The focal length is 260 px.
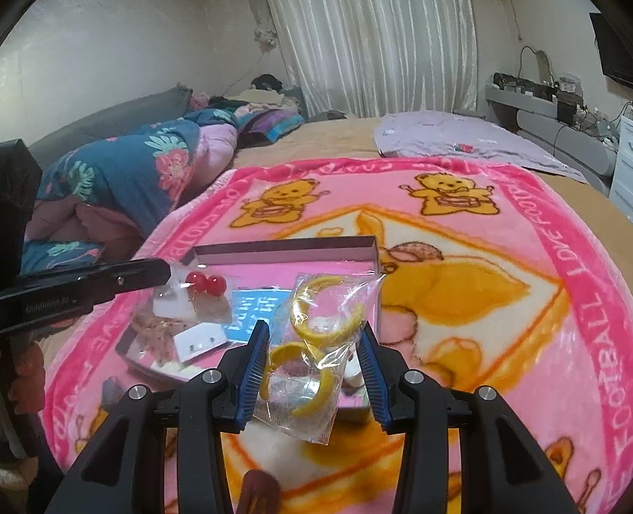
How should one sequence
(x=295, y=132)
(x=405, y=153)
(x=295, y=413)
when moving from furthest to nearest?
1. (x=295, y=132)
2. (x=405, y=153)
3. (x=295, y=413)

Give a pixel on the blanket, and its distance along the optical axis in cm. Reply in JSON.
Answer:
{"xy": [523, 324], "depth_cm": 20.9}

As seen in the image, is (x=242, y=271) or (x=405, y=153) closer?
(x=242, y=271)

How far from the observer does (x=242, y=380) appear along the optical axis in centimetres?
7.6

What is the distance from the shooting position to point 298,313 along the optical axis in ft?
0.399

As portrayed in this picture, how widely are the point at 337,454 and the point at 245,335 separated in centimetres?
16.8

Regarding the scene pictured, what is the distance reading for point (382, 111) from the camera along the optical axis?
2260 millimetres

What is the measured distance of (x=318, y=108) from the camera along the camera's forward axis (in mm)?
2397

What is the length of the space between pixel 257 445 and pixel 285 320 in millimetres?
142

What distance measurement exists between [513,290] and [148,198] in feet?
2.357

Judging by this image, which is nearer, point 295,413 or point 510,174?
point 295,413

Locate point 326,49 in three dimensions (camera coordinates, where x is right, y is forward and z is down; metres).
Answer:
(0.111, 1.949, -2.094)

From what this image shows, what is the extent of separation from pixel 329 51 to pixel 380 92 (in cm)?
67.0

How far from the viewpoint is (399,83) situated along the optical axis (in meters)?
2.038

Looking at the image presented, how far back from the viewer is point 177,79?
64.93 inches

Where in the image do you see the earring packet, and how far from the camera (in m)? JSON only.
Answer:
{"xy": [198, 299], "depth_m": 0.176}

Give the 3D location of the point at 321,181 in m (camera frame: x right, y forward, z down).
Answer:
(0.012, 0.612, -0.185)

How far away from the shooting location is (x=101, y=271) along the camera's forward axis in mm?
105

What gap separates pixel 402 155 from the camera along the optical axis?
2.182 ft
